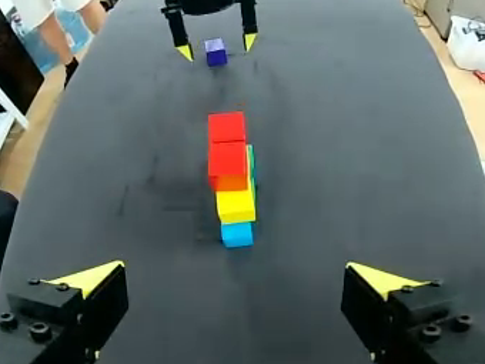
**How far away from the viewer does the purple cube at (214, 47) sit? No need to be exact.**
18in

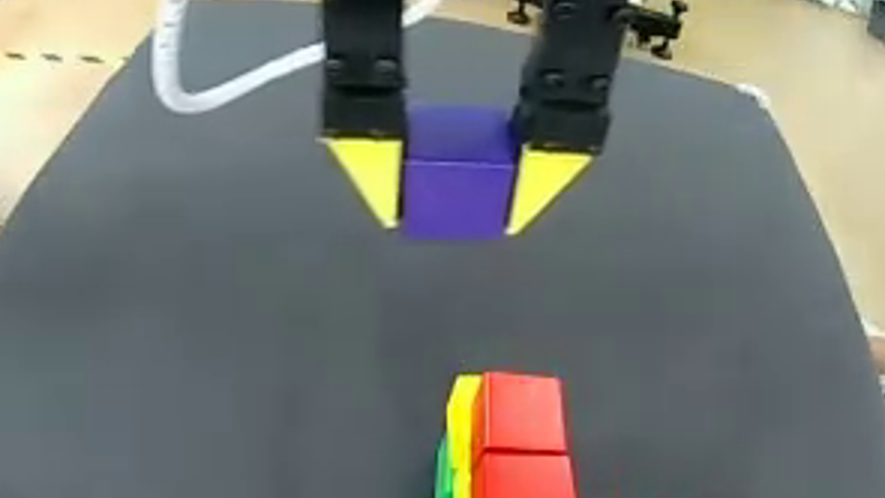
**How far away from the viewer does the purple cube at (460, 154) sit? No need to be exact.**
7in

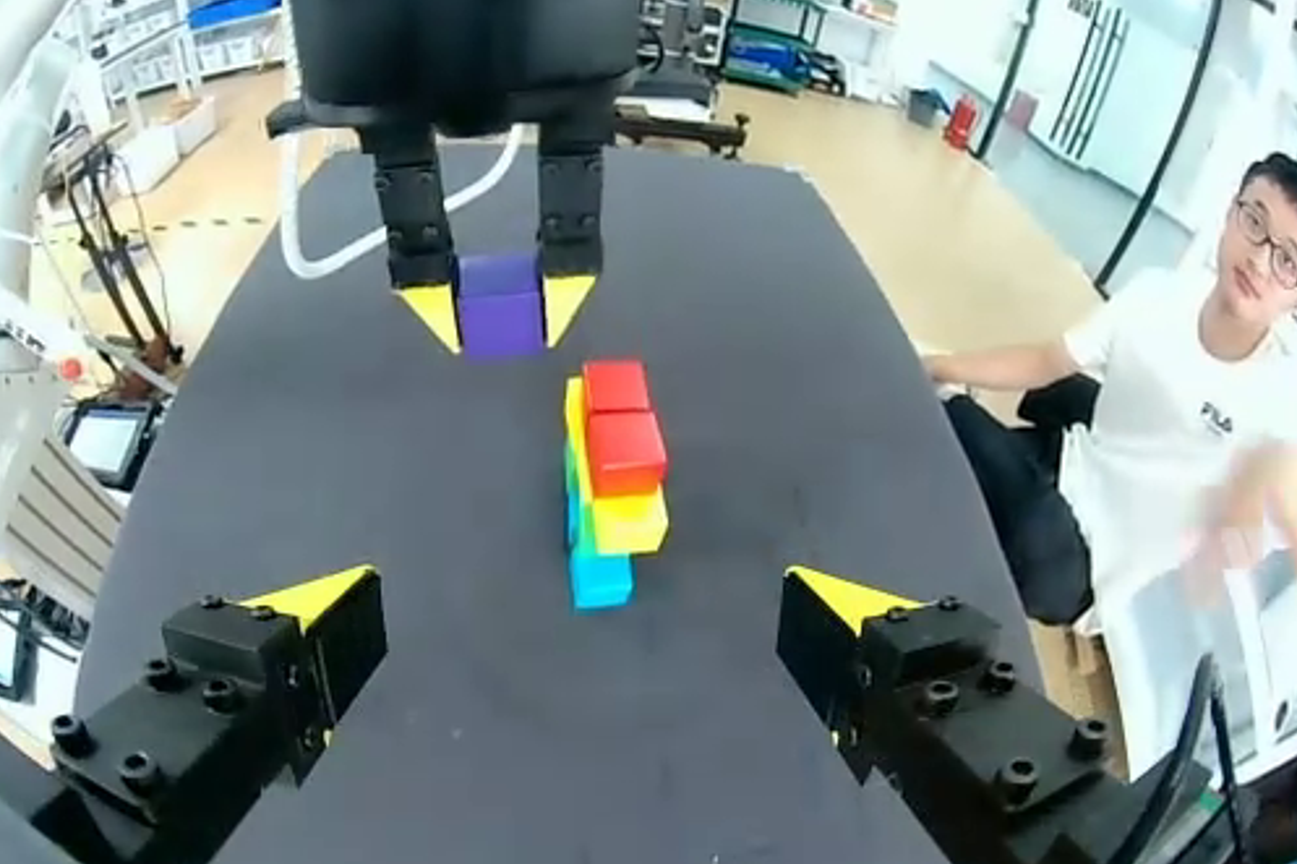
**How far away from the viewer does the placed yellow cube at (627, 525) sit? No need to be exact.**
10in

